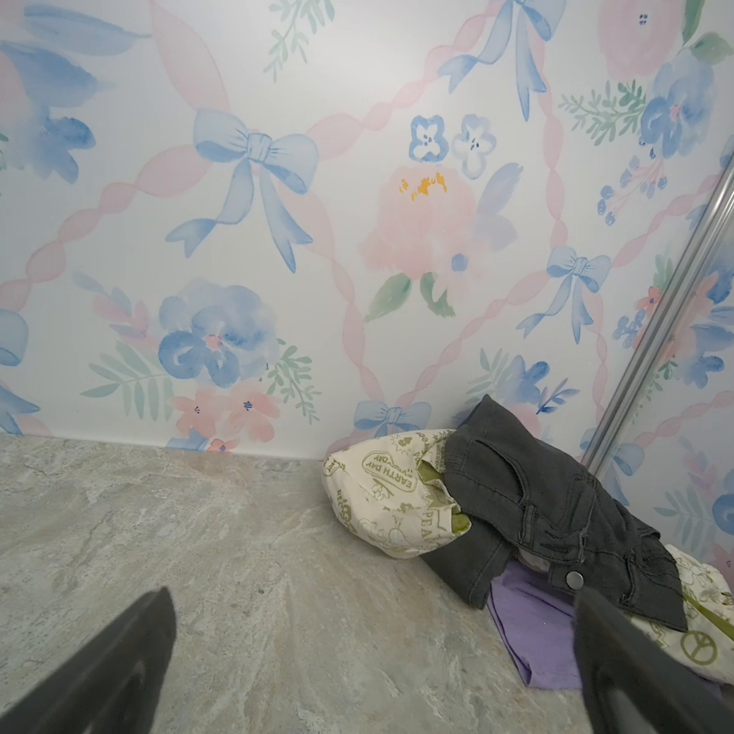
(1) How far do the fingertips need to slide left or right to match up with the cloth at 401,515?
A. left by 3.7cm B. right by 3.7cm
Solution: B
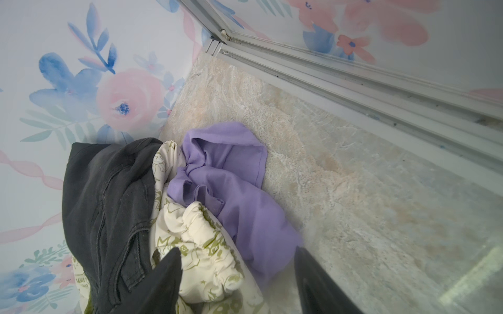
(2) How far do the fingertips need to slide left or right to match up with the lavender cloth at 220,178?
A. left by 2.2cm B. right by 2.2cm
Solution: A
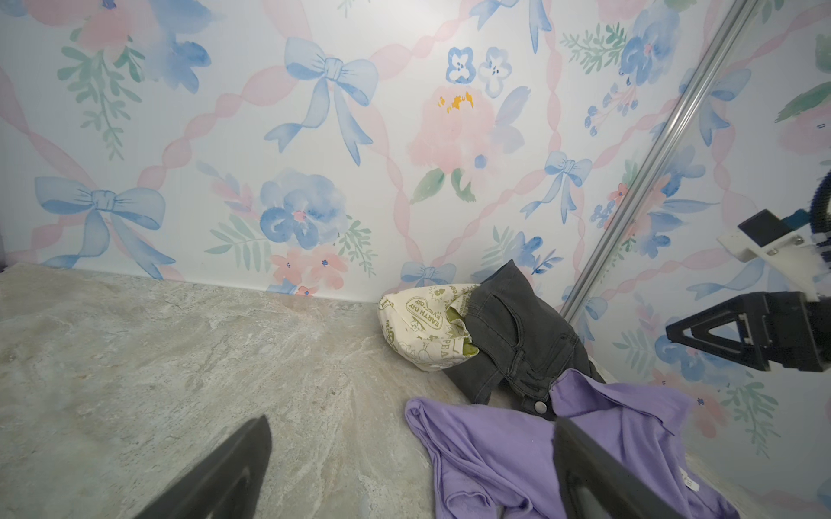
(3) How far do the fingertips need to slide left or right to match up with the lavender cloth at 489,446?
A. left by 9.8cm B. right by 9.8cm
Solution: B
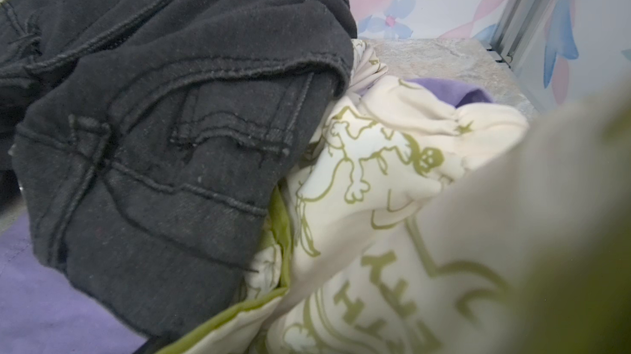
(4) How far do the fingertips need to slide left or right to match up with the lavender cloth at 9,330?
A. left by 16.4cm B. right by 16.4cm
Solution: A
